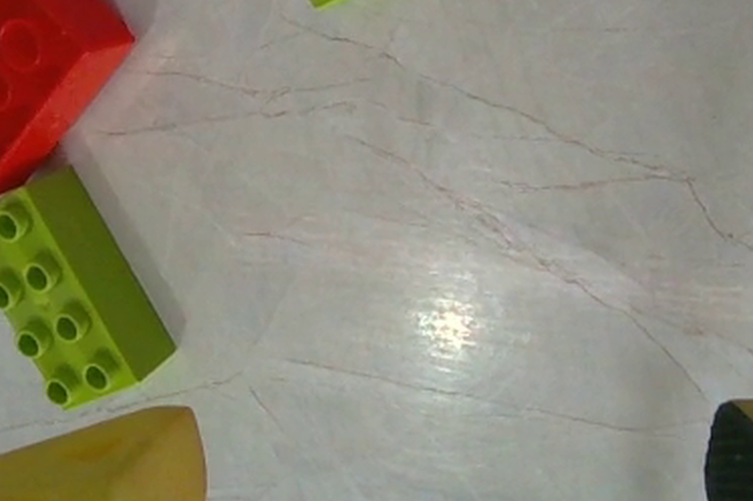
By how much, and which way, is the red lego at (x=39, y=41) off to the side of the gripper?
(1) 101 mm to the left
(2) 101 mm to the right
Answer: (1)
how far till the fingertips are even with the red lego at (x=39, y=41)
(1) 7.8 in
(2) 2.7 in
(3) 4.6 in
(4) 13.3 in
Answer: (3)
